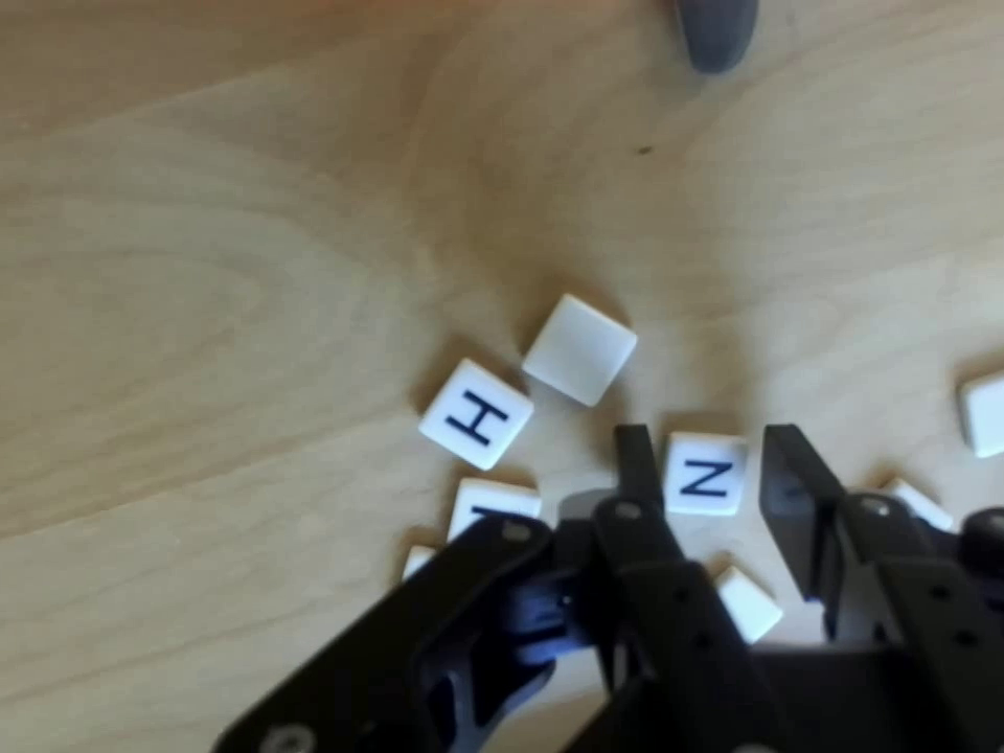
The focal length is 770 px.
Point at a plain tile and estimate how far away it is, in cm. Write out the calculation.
Location: (580, 349)
Edge pixels: (557, 390), (603, 314)
Size in the image = √((603 − 557)² + (390 − 314)²) = 89 px
True size ≈ 1.9 cm
Depth = focal length × true size ÷ size in the image = 770 × 1.9 ÷ 89 = 16.4 cm
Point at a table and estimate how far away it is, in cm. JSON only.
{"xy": [162, 313], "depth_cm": 15.5}
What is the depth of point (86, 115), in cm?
14.1
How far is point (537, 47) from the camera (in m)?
0.14
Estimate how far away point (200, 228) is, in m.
0.15
